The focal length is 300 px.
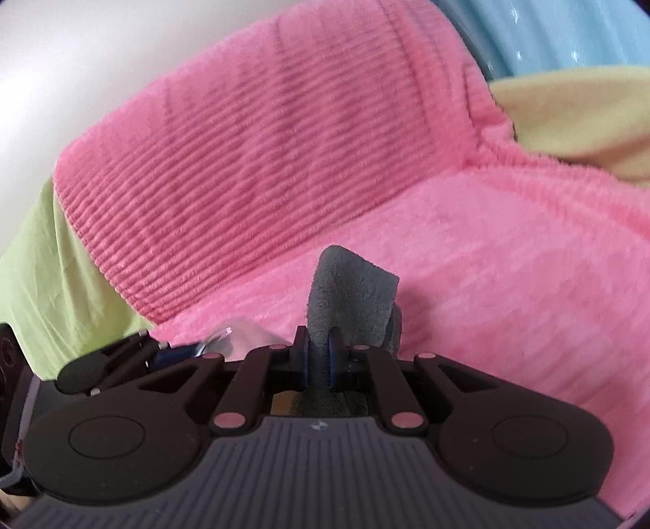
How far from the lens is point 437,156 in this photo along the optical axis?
48.9 cm

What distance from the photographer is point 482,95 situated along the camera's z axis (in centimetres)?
39.8

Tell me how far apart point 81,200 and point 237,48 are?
41.6 centimetres

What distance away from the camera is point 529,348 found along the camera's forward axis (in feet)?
0.525

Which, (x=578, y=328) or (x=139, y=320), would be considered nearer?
(x=578, y=328)

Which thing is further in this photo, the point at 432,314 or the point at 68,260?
the point at 68,260

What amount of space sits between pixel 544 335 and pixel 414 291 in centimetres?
13.7

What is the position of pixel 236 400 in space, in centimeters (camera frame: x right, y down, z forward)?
(-2.0, 3.1, 6.4)

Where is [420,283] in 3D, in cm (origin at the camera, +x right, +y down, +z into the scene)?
(9.3, 1.5, 28.6)

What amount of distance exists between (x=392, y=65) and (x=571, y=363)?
1.673 feet

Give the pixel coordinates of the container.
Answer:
(231, 337)

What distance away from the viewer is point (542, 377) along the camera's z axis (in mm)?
139

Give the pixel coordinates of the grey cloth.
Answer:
(349, 289)

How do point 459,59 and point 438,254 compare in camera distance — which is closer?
point 438,254

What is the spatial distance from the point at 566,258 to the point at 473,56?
427 millimetres

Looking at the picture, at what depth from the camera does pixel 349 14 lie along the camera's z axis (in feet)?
1.357

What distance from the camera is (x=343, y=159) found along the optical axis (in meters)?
0.494

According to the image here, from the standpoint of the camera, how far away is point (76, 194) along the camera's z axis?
0.452 meters

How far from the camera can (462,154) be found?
0.460 metres
